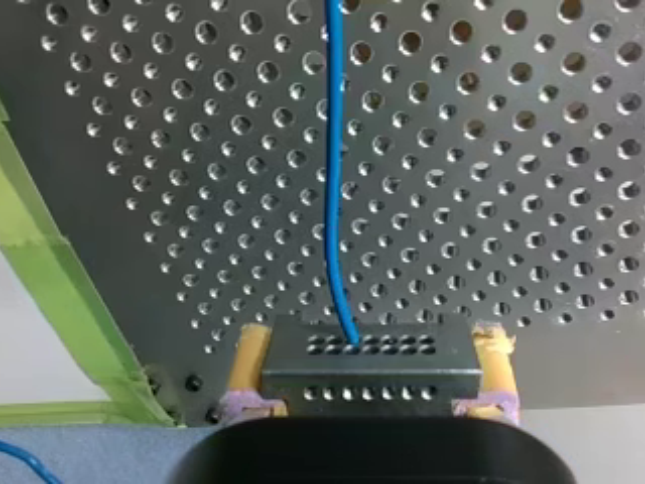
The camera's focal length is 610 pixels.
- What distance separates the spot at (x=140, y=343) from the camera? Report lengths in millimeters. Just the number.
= 370
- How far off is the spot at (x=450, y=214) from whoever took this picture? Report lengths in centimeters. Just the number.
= 28.0
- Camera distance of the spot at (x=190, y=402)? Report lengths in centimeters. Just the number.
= 39.0
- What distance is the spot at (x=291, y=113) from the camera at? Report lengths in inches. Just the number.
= 10.6
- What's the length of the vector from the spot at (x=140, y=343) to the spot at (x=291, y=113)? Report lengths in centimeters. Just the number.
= 18.1
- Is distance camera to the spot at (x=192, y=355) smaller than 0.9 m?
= yes
